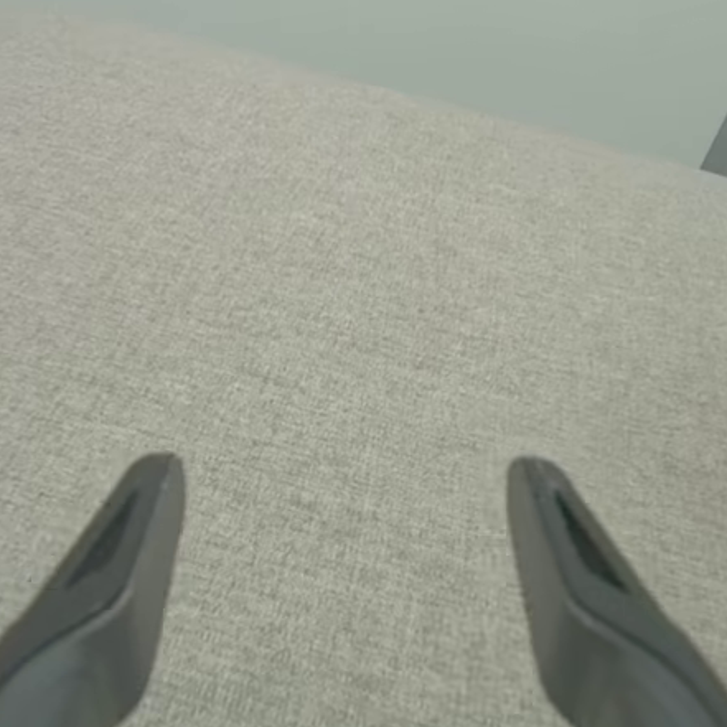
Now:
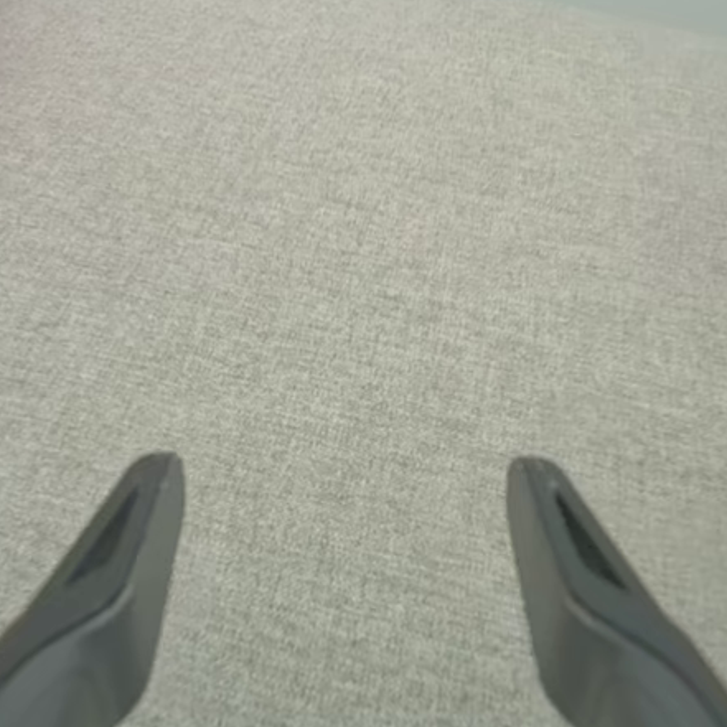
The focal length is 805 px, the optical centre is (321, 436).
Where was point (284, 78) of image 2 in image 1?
[210, 212]
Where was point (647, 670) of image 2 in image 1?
on the gripper
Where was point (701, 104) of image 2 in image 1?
[655, 255]
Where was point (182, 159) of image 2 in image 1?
[82, 314]
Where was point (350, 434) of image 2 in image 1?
[242, 695]
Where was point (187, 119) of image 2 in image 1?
[94, 262]
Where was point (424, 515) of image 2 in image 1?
out of view
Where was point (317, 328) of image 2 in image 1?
[215, 546]
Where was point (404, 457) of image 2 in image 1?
out of view
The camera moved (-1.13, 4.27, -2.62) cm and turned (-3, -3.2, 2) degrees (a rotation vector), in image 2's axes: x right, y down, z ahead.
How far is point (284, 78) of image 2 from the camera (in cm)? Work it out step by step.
Same point in image 1: (210, 212)
Lens distortion: small
Without the rotation = (210, 212) rotated by (3, 3.2, -2) degrees = (246, 171)
Shift in y = 171 - 78 = 93 px
Pixels from centre = 171 - 436 = -265 px
Depth = (focal length * move down - pixels from centre * move ahead) / shift = (805 * 4.27 - (-265) * (-2.62)) / 93 = (3437.35 - 694.3) / 93 = 2743.05 / 93 = 29.5 cm
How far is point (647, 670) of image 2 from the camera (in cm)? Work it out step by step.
Same point in image 1: it moves with the camera, so can't triangulate
Depth ≈ 7.4 cm
